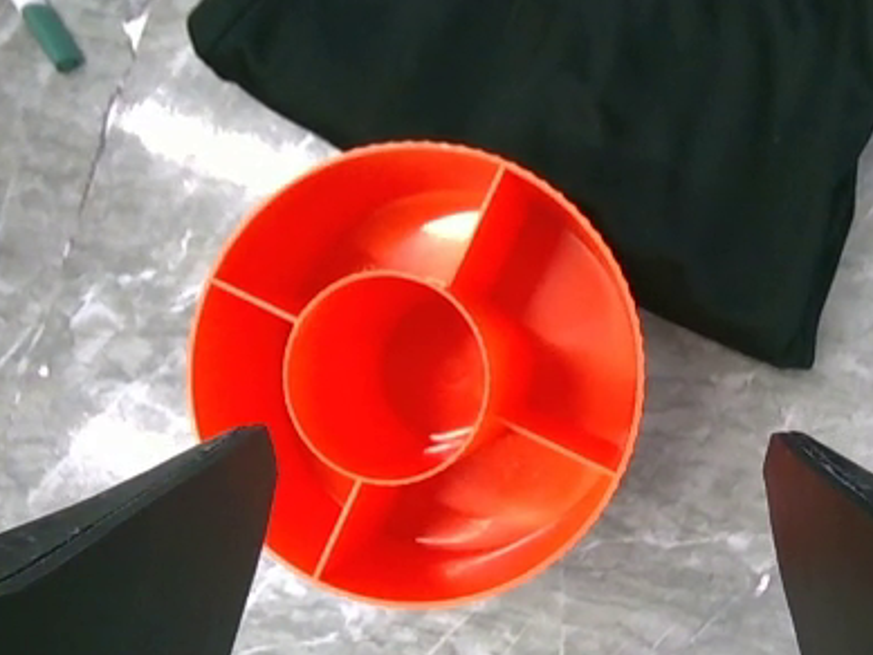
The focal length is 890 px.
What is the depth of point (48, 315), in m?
0.397
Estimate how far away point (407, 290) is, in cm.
30.4
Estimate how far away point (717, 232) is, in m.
0.336
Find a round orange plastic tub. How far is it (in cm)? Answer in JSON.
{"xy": [420, 317], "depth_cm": 34.9}
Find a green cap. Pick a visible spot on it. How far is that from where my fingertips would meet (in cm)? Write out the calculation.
Where the fingertips would meet: at (512, 450), depth ≈ 14.9 cm
Green cap: at (46, 30), depth ≈ 39.0 cm
Forward = object depth - fingertip depth = 39.0 - 14.9 = 24.1 cm
Right of the fingertips ≈ -21.7 cm
Down from the fingertips ≈ -15.7 cm
Straight-line distance = √(forward² + right² + down²) = √(24.1² + (-21.7)² + (-15.7)²) = 36.0 cm
